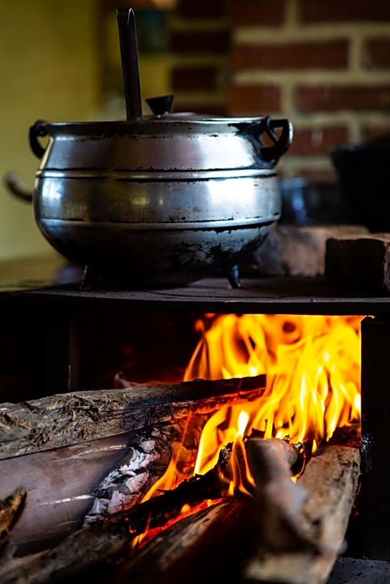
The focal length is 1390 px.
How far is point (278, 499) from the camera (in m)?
1.53
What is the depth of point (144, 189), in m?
1.80
